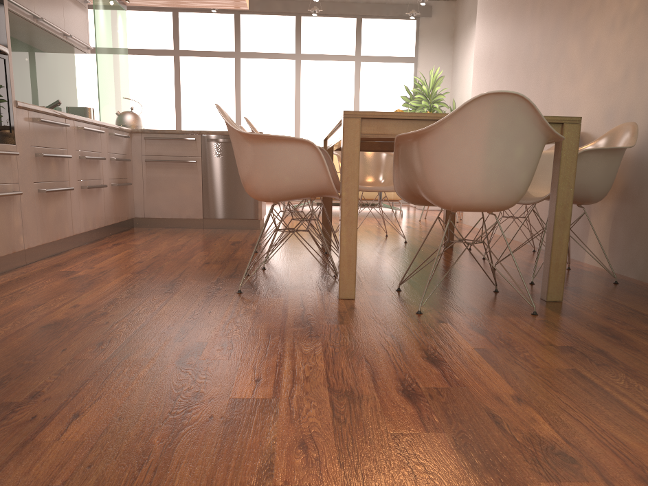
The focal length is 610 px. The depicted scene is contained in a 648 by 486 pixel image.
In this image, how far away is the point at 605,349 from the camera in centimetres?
199

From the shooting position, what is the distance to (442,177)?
243 cm

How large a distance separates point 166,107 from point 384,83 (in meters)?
3.76

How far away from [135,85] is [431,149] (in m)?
9.21

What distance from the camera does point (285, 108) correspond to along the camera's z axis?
35.2ft

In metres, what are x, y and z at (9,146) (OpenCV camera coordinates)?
(-1.67, -0.51, 3.28)

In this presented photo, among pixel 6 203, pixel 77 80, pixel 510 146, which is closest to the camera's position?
pixel 510 146

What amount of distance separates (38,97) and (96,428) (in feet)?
15.8

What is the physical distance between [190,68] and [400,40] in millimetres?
3607

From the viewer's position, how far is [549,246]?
2.75m

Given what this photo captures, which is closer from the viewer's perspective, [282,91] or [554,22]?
[554,22]

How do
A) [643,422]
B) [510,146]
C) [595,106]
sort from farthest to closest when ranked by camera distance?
1. [595,106]
2. [510,146]
3. [643,422]

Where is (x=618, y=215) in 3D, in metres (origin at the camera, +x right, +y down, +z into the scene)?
(1.76, -0.16, 3.65)

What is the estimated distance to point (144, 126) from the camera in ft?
35.0

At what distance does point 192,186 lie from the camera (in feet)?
18.9

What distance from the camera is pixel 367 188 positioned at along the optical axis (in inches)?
193

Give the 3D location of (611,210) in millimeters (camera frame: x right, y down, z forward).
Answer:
(1752, -198, 3734)

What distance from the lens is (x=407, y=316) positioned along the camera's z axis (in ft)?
7.89

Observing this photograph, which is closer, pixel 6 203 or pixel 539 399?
pixel 539 399

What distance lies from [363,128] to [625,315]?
1.34 m

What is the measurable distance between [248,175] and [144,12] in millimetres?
8794

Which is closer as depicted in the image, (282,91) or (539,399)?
(539,399)

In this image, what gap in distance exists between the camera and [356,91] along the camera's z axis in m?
10.7
